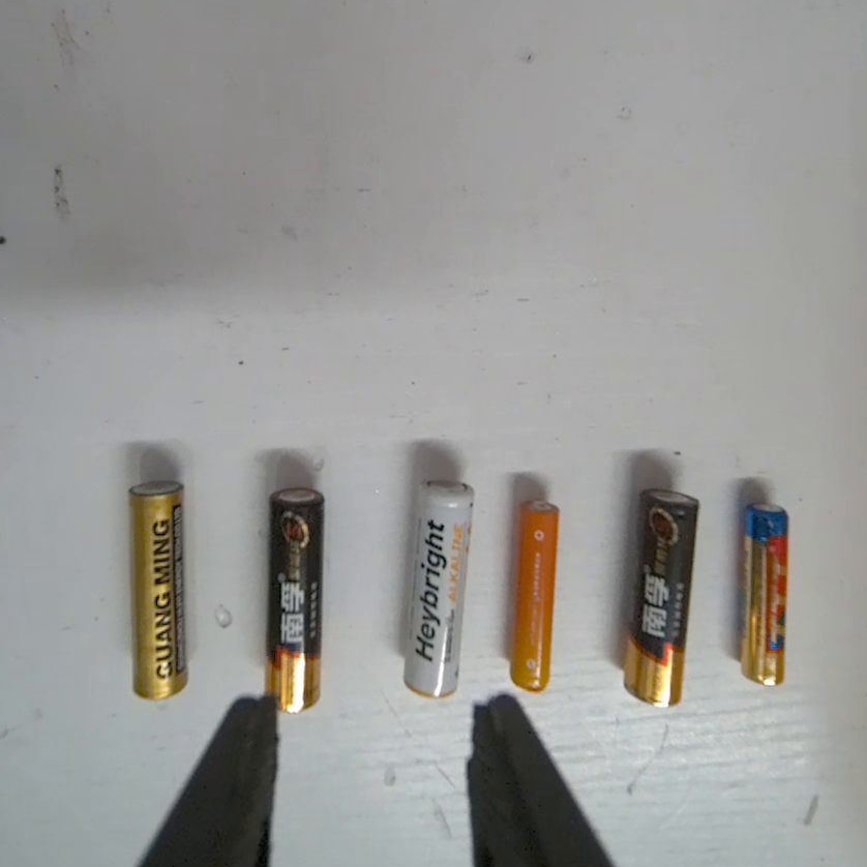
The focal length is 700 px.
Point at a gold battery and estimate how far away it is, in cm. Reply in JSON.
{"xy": [151, 500], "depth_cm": 17.0}
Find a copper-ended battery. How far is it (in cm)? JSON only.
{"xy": [668, 512], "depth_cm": 17.3}
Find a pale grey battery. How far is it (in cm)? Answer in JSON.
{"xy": [440, 538], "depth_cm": 17.1}
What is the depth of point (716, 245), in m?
0.18
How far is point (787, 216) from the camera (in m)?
0.18
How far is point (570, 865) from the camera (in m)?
0.07
